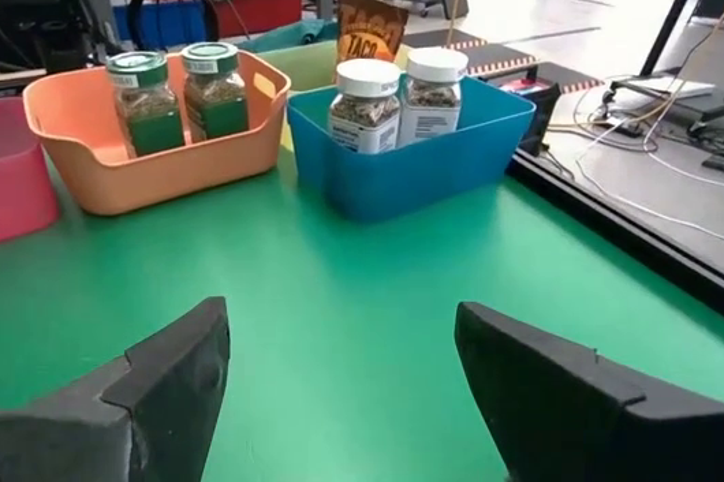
Any idea how wide the green-lidded jar at (215, 100) is (cm)?
Answer: 4.8
Okay, and how long is the green-lidded jar at (215, 100) (cm)?
Answer: 7.2
How distant is the green-lidded jar at (215, 100) from the blue tray at (376, 186) (cm)?
Answer: 14.4
What distance is the green-lidded jar at (215, 100) from the camera at (cm)?
Answer: 34.9
